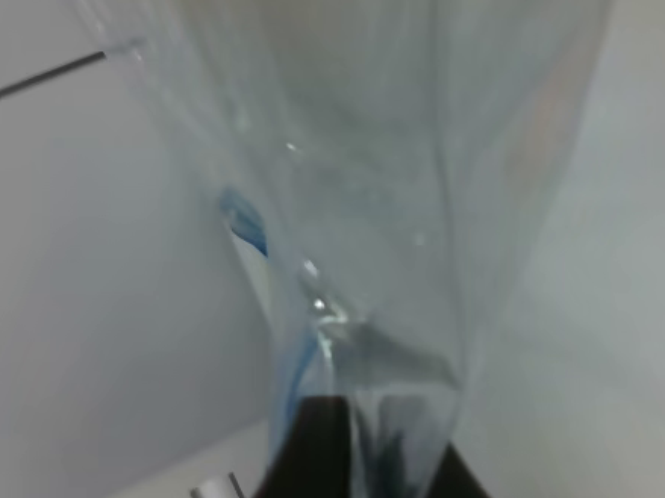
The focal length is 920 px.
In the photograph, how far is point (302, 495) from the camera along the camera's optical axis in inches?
3.60

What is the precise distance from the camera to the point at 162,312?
2.073ft

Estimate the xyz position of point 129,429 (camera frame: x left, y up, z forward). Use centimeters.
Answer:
(14.4, -12.8, 66.5)

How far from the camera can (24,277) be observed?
575 millimetres

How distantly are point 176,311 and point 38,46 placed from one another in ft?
0.675

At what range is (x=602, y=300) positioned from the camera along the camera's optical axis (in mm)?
236

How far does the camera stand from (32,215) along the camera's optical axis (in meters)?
0.560

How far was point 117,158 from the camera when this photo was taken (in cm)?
56.8

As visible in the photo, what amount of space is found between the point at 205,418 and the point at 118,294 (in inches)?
5.29

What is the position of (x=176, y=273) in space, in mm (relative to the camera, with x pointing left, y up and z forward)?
(105, -16, 622)

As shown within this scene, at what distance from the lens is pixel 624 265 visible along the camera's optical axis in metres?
0.217

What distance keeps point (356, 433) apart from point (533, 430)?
9.24 inches

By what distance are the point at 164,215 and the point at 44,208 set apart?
2.96 inches

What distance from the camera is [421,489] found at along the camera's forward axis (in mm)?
92

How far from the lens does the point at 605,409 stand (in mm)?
264

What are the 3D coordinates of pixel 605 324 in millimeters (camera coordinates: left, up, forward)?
(-71, -20, 241)
